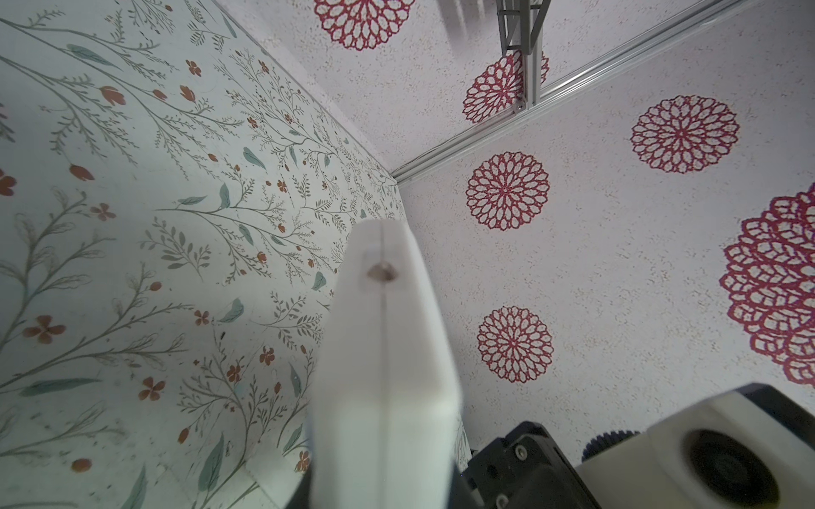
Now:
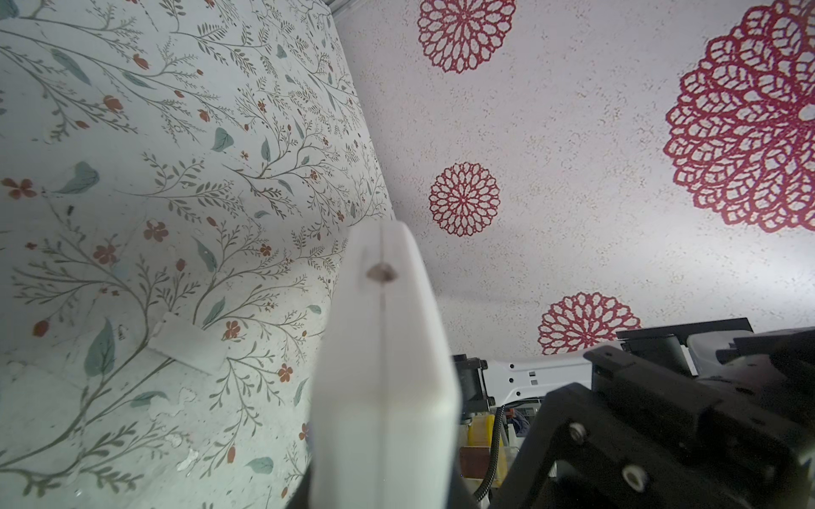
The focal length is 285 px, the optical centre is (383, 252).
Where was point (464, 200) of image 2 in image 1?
[514, 343]
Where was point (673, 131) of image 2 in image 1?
[732, 297]
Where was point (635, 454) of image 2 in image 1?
moved
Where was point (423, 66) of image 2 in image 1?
[470, 223]
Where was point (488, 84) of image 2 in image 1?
[531, 240]
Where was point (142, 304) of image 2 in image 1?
[247, 422]
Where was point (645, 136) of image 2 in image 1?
[702, 299]
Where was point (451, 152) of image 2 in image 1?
[499, 296]
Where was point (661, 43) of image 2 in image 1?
[693, 220]
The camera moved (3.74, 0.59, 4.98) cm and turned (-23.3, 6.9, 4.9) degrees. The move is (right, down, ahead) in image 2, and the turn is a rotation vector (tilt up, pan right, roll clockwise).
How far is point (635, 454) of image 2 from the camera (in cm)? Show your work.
Same point in image 1: it moved, so can't triangulate
Depth ≈ 10.2 cm
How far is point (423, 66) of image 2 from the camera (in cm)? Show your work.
Same point in image 1: (470, 223)
Lens distortion: small, but non-square pixels can throw off triangulation
Depth ≈ 67.7 cm
